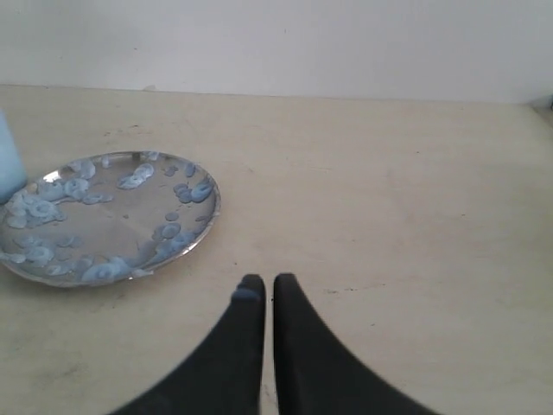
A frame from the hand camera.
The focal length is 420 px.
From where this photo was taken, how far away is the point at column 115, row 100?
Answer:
66.4 cm
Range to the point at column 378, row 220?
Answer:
43.0 cm
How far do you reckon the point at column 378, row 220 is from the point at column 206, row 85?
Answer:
38.6 cm
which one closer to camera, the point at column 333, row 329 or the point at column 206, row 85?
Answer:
the point at column 333, row 329
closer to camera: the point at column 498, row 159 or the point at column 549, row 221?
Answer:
the point at column 549, row 221
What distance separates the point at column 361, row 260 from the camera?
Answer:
38.0 cm
